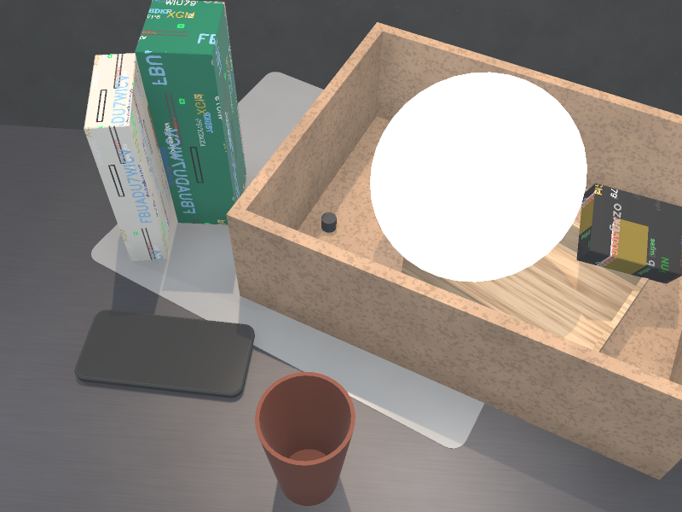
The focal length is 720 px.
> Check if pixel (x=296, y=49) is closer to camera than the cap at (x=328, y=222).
No.
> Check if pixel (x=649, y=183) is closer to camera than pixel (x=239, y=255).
No.
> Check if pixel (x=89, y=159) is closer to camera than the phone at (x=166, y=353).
No.
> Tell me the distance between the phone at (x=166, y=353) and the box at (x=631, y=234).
Taking depth into account, the phone at (x=166, y=353) and the box at (x=631, y=234) are 43.1 centimetres apart.
